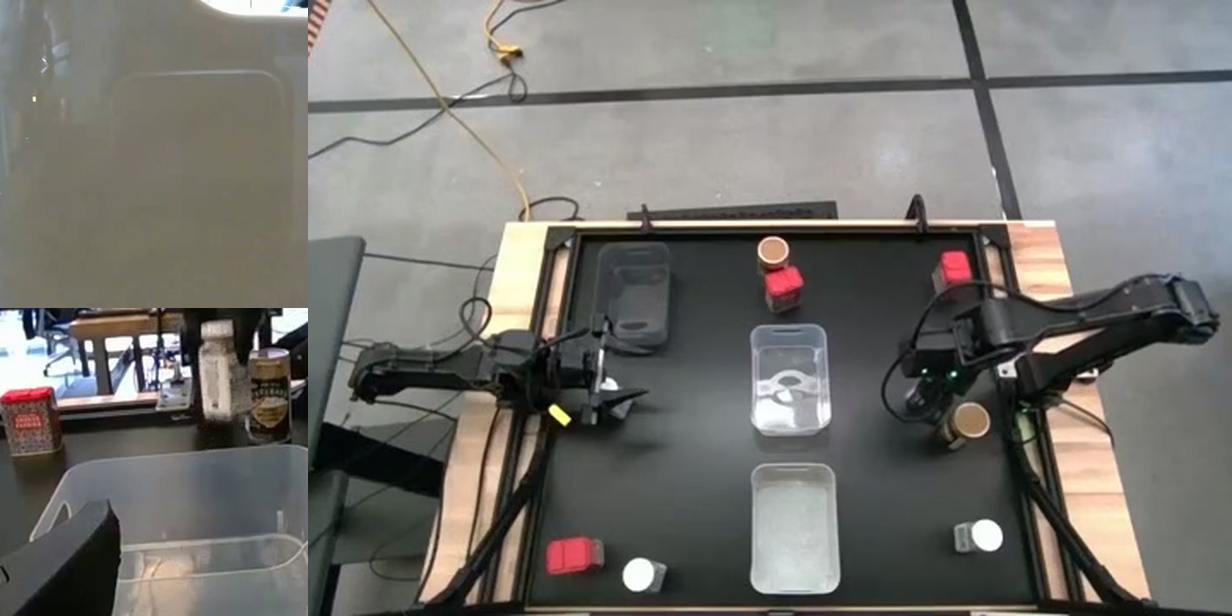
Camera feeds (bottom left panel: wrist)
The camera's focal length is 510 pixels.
Would you say the point at (52,581) is behind the point at (10,439), depth-wise, from the camera's view?
No
Work out how far the point at (209,525) is from the point at (22,519). Measure in cm.
It's about 19.8 cm.
So how far away from us is the point at (22,519) in this picture? Measure in cm.
52.9 cm or so.
I want to know how far the point at (175,473) is from the camera. Measure in cm.
About 43.8 cm.
